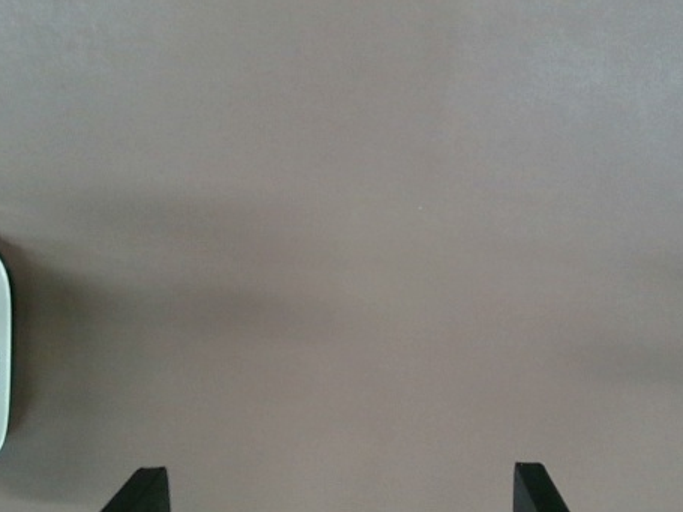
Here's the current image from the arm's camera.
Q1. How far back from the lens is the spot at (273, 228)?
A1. It's about 52.0 centimetres away.

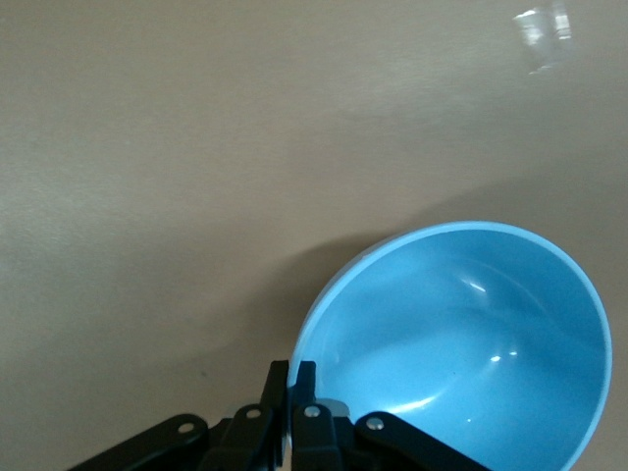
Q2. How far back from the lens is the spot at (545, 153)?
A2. It's about 20.6 centimetres away.

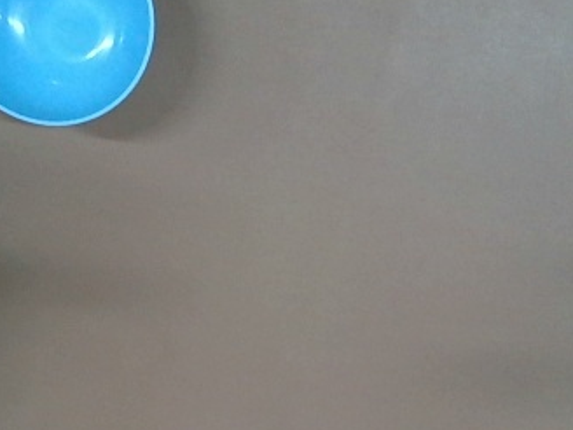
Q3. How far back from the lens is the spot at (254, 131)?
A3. It's about 51.7 centimetres away.

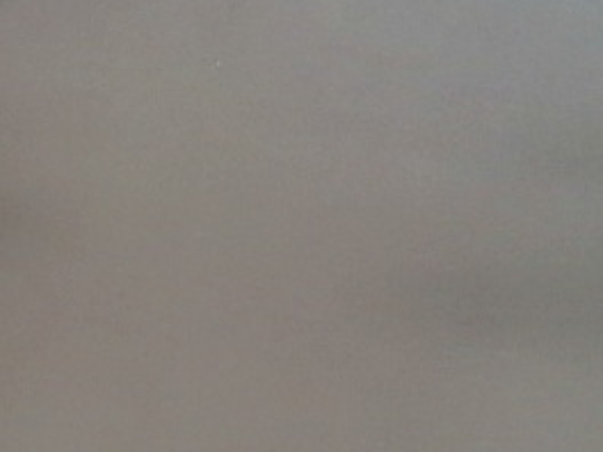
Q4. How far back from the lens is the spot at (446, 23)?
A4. It's about 53.0 centimetres away.

